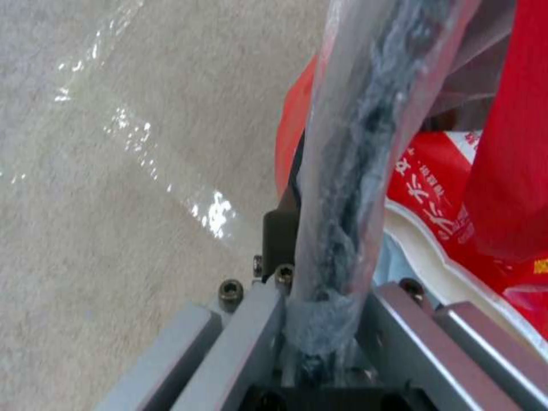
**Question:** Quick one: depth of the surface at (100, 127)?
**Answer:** Looks like 416 mm.

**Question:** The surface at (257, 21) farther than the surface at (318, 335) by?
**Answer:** By about 360 mm.

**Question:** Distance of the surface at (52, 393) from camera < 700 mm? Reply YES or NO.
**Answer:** YES

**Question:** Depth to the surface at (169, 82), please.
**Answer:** Roughly 429 mm.

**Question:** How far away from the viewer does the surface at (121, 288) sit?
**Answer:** Roughly 386 mm from the viewpoint.

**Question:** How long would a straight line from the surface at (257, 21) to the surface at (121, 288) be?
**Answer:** It comes to 364 mm.

